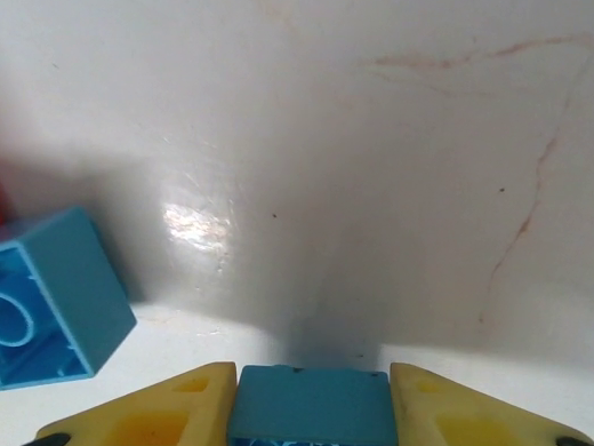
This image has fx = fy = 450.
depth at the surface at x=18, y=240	81 mm
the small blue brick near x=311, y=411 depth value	90 mm
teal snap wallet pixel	teal snap wallet not found
